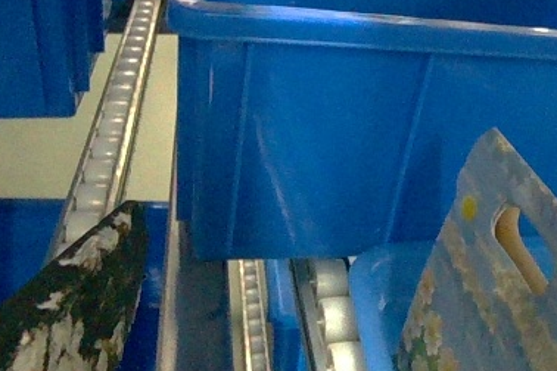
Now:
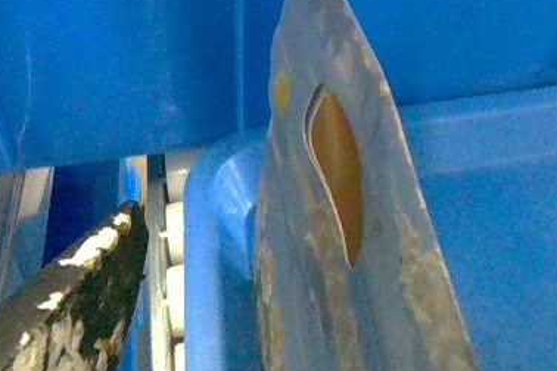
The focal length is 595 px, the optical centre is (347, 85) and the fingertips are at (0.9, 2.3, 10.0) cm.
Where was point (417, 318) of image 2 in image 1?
out of view
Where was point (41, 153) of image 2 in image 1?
[253, 249]
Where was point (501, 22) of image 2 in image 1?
out of view
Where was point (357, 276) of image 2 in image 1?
[547, 296]
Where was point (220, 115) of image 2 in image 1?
[374, 232]
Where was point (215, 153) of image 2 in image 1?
[368, 258]
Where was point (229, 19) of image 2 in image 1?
[397, 168]
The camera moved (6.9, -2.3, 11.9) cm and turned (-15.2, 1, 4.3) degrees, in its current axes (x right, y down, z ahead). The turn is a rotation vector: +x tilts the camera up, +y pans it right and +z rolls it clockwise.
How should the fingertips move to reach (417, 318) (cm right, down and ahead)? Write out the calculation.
Same point in image 1: out of view, so can't triangulate
Depth by eye ≈ 8.3 cm
Right of the camera = (x − centre x) × depth / focal length = (417 − 347) × 8.3 / 595 = 1.0 cm
Down from the camera = (y − centre y) × depth / focal length = (318 − 85) × 8.3 / 595 = 3.3 cm
Offset = (right, down, depth) − fingertips = (1.0, 3.3, 8.3) − (0.9, 2.3, 10.0) = (0.1, 1.0, -1.7) cm
If I closed now, would that point be between the fingertips? yes
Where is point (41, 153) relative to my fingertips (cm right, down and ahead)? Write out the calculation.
Same point in image 1: (253, 249)
Lens distortion: small
Corrected for the turn = (253, 249) rotated by (15.2, -1, -4.3) degrees = (252, 94)
Parallax in x = 252 − 41 = 211 px
Pixels from centre = 252 − 347 = -95 px
Depth = (focal length × move right − pixels from centre × move ahead) / parallax = (595 × 6.9 − (-95) × 11.9) / 211 = (4105.5 − (-1130.5)) / 211 = 5236 / 211 = 24.8 cm
Right of the camera ≈ -12.9 cm
Down from the camera ≈ 2.9 cm
Offset = (right, down, depth) − fingertips = (-12.9, 2.9, 24.8) − (0.9, 2.3, 10.0) = (-13.8, 0.6, 14.8) cm
If I closed now, would that point be between the fingertips? no
